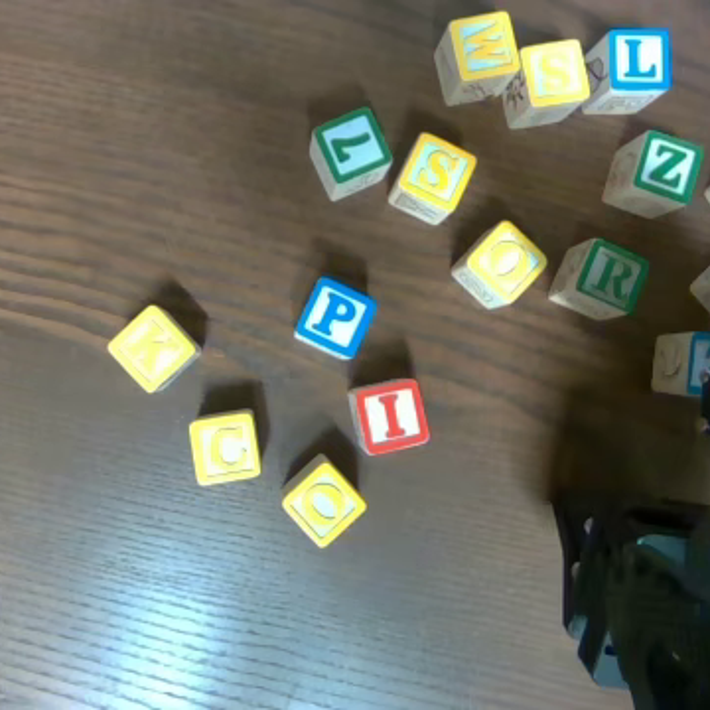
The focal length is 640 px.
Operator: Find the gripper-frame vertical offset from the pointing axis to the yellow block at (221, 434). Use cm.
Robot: 9.1 down
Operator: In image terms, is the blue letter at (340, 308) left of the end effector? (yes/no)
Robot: No.
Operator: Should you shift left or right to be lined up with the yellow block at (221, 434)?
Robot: left
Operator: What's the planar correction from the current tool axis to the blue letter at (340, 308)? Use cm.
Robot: 2.2 right / 4.0 down
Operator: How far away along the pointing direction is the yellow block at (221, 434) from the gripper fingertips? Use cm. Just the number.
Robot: 17.9
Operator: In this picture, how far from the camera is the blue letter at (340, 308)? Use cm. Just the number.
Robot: 29.9
